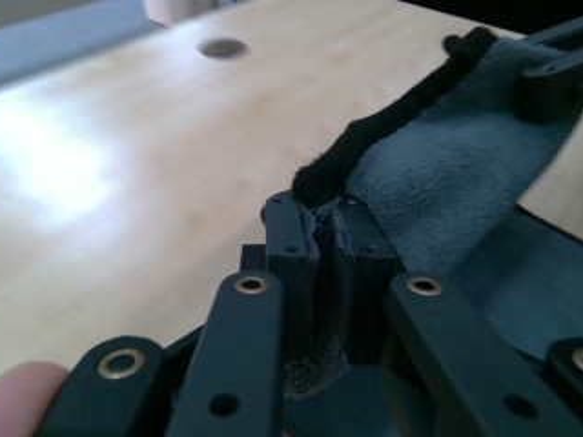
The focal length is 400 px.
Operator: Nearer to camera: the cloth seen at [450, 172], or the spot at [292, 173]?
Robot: the cloth seen at [450, 172]
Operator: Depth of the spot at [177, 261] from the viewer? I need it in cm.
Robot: around 21.8 centimetres
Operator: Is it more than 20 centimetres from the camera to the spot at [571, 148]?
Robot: yes
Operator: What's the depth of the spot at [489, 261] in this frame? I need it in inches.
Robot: around 9.1 inches
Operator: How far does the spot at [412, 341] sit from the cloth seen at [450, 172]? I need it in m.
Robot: around 0.100 metres
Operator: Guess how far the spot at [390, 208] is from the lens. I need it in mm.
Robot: around 130 millimetres
